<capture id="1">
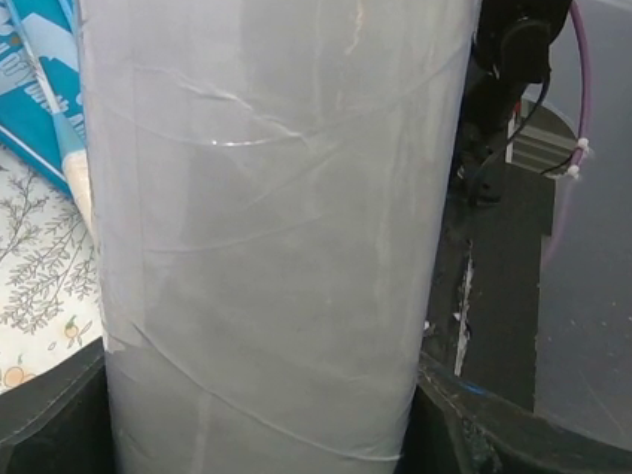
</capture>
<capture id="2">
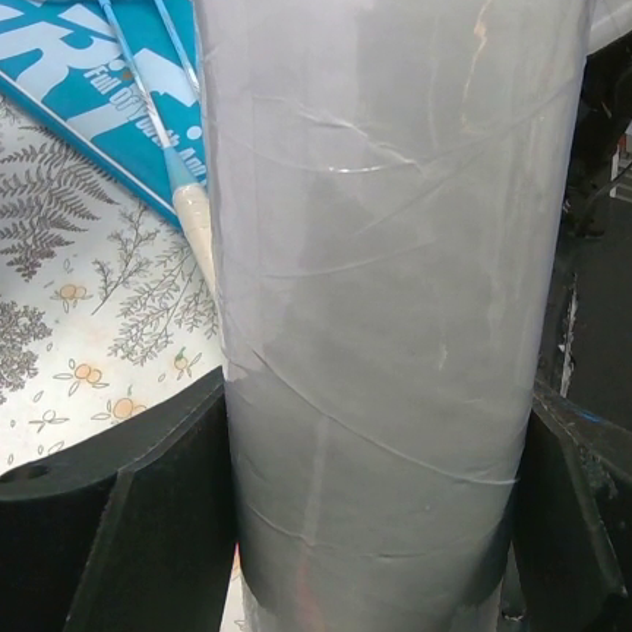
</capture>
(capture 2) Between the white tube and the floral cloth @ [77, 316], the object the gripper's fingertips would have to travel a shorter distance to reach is the white tube.
